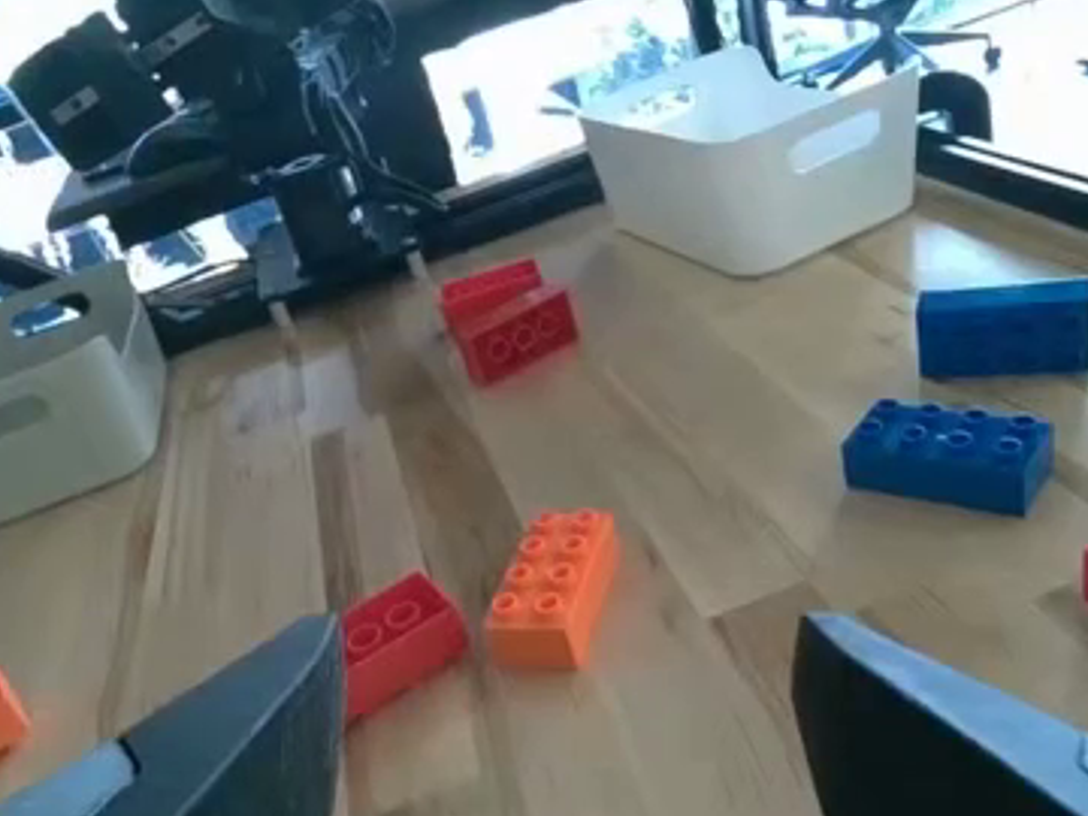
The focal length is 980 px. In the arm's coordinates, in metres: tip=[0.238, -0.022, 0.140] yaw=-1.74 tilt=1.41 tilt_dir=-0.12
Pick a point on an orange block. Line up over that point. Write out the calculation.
Orange block: pixel (545, 605)
Where the gripper would land: below the image
Error right in the image ≈ -0.030 m
Error up in the image ≈ 0.187 m
Image right, in the arm's axes = (cos(yaw), sin(yaw)) = (cos(-1.74), sin(-1.74)) = (-0.168, -0.986)
Image up, in the arm's axes = (-sin(yaw), cos(yaw)) = (0.986, -0.168)
Move = error right · image right + error up · image up = -0.030 · (-0.168, -0.986) + 0.187 · (0.986, -0.168) = (0.189, -0.002) m
Goal = tip + move = (0.238, -0.022) + (0.189, -0.002) = (0.427, -0.024) m
Length of the move = √(0.189² + (-0.002)²) = 0.189 m
Lined up already (within 0.02 m)? 0.189 ≥ 0.02, so no
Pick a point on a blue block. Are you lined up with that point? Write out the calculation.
Blue block: pixel (941, 454)
Where the gripper would land: below the image
Error right in the image ≈ 0.116 m
Error up in the image ≈ 0.216 m
Image right, in the arm's axes = (cos(yaw), sin(yaw)) = (cos(-1.74), sin(-1.74)) = (-0.168, -0.986)
Image up, in the arm's axes = (-sin(yaw), cos(yaw)) = (0.986, -0.168)
Move = error right · image right + error up · image up = 0.116 · (-0.168, -0.986) + 0.216 · (0.986, -0.168) = (0.193, -0.151) m
Goal = tip + move = (0.238, -0.022) + (0.193, -0.151) = (0.431, -0.173) m
Length of the move = √(0.193² + (-0.151)²) = 0.245 m
Lined up (within 0.02 m)? 0.245 ≥ 0.02, so no
